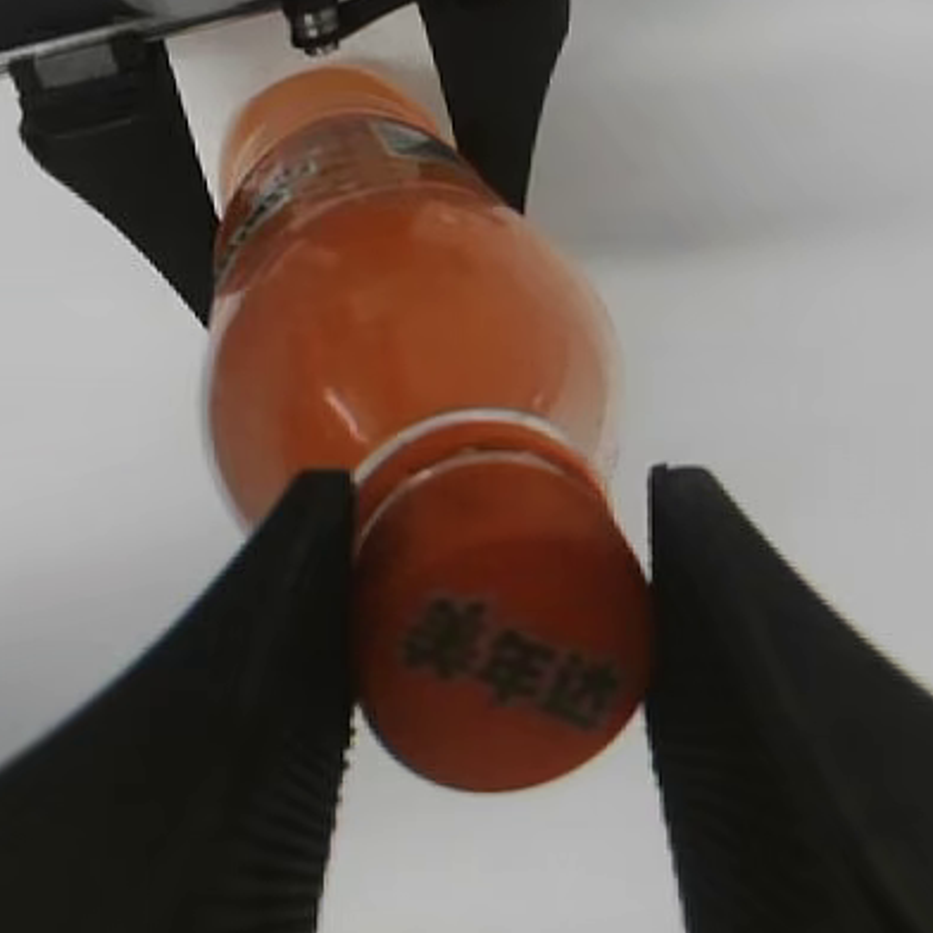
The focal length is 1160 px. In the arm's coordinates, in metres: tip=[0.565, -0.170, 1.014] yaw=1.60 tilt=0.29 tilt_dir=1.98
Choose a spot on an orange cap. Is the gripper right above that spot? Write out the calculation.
Orange cap: pixel (503, 636)
Where the gripper would land: (506, 566)
Gap right in the image: about -0.006 m
Gap up in the image: about 0.005 m (as if seen from straight overhead; perspective puts the point's pixel below the landing spot)
Image right, in the arm's axes = (cos(yaw), sin(yaw)) = (cos(1.60), sin(1.60)) = (-0.029, 1.000)
Image up, in the arm's axes = (-sin(yaw), cos(yaw)) = (-1.000, -0.029)
Move = gap right * image right + gap up * image up = -0.006 * (-0.029, 1.000) + 0.005 * (-1.000, -0.029) = (-0.005, -0.006) m
Goal = tip + move = (0.565, -0.170) + (-0.005, -0.006) = (0.560, -0.176) m
Length of the move = sqrt((-0.005)^2 + (-0.006)^2) = 0.008 m
Lined up (within 0.02 m)? 0.008 < 0.02, so yes
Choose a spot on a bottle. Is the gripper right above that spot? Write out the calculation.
Bottle: pixel (408, 341)
Where the gripper would land: (506, 566)
Gap right in the image: about -0.005 m
Gap up in the image: about 0.018 m
Image right, in the arm's axes = (cos(yaw), sin(yaw)) = (cos(1.60), sin(1.60)) = (-0.029, 1.000)
Image up, in the arm's axes = (-sin(yaw), cos(yaw)) = (-1.000, -0.029)
Move = gap right * image right + gap up * image up = -0.005 * (-0.029, 1.000) + 0.018 * (-1.000, -0.029) = (-0.018, -0.006) m
Goal = tip + move = (0.565, -0.170) + (-0.018, -0.006) = (0.547, -0.176) m
Length of the move = sqrt((-0.018)^2 + (-0.006)^2) = 0.019 m
Lined up (within 0.02 m)? 0.019 < 0.02, so yes
